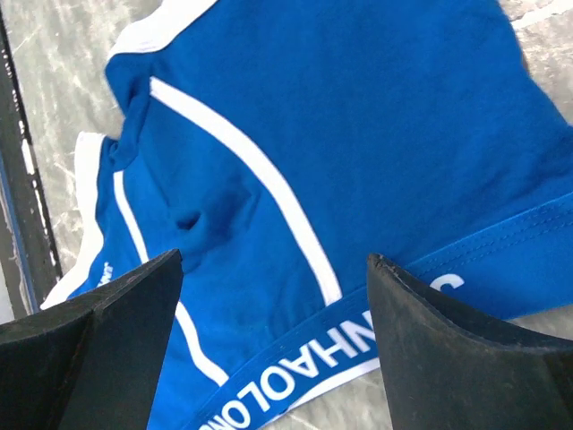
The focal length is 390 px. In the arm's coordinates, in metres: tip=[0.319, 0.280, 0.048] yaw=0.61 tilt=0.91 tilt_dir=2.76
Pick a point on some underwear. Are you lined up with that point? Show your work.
Underwear: pixel (346, 132)
Spot straight below the gripper: (313, 246)
Gap right in the picture ≈ 0.016 m
Gap up in the picture ≈ 0.050 m
Picture right, in the arm's axes = (cos(yaw), sin(yaw)) = (cos(0.61), sin(0.61)) = (0.820, 0.573)
Picture up, in the arm's axes = (-sin(yaw), cos(yaw)) = (-0.573, 0.820)
Move = gap right * picture right + gap up * picture up = 0.016 * (0.820, 0.573) + 0.050 * (-0.573, 0.820) = (-0.016, 0.050) m
Goal = tip + move = (0.319, 0.280) + (-0.016, 0.050) = (0.303, 0.330) m
Length of the move = sqrt((-0.016)^2 + 0.050^2) = 0.052 m
Lined up (within 0.02 m)? 0.052 >= 0.02, so no
